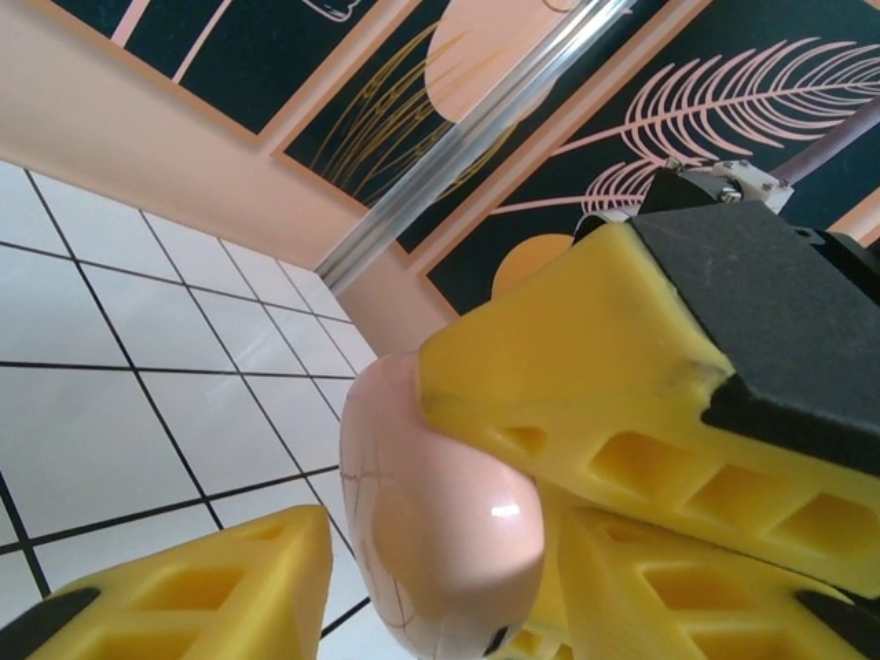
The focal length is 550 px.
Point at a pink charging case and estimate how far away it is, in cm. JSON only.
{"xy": [440, 510], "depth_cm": 7.0}
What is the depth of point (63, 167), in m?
0.457
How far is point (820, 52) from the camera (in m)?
0.643
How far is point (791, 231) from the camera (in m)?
0.086
